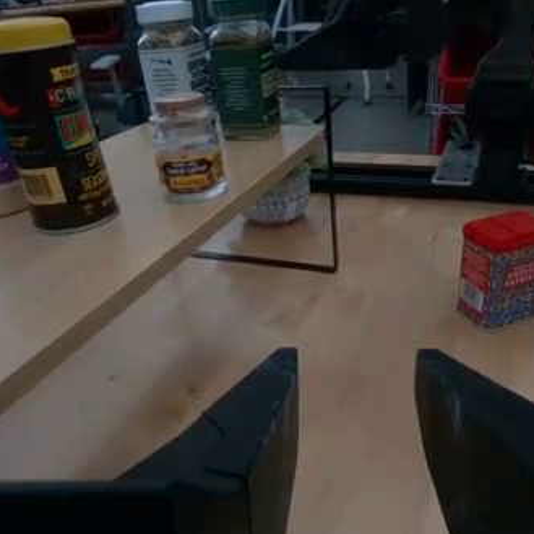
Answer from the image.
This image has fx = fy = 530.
### Tracing a straight line with your finger from the jar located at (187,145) toward the lid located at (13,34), do you move right or left?
left

### If someone viewed this photo upside down, would the lid look lower than the jar to them?
yes

### If the photo were rotated 90 degrees clockwise, would the jar appear below or above the lid?
below

